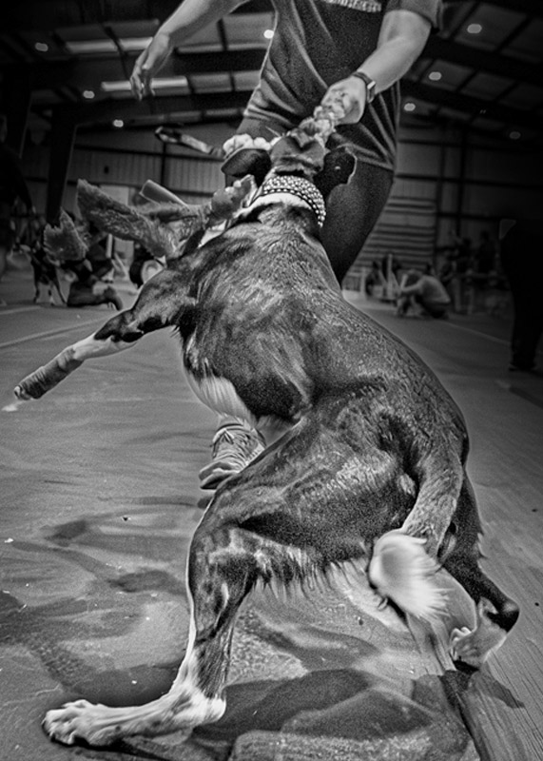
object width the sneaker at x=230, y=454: 8.8 centimeters
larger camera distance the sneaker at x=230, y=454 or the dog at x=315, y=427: the sneaker
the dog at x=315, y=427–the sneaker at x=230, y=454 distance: 83.2 centimeters
